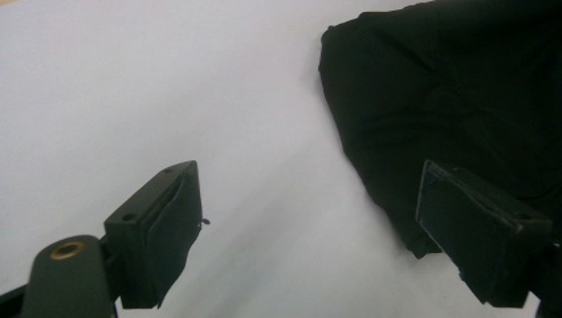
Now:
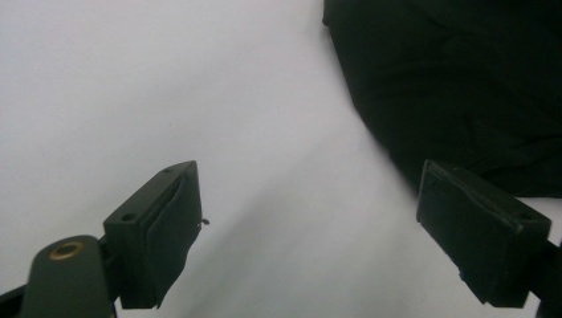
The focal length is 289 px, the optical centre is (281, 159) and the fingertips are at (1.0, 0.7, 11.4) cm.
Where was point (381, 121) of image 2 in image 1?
[371, 167]
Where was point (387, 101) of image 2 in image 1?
[378, 148]
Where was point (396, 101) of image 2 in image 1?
[387, 148]
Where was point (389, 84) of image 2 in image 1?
[379, 132]
